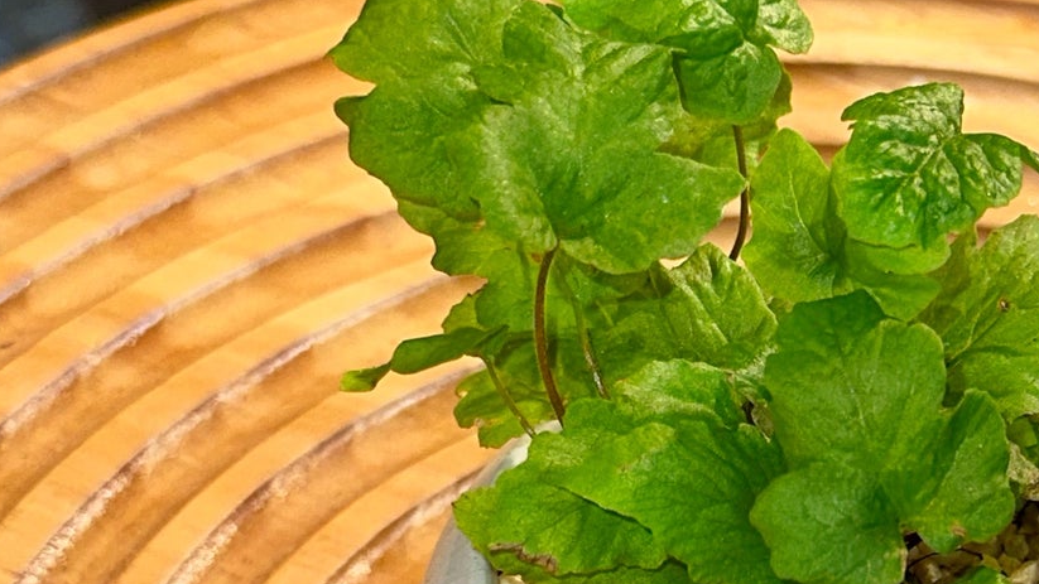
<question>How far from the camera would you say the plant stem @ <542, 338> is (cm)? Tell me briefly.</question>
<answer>About 40.3 cm.</answer>
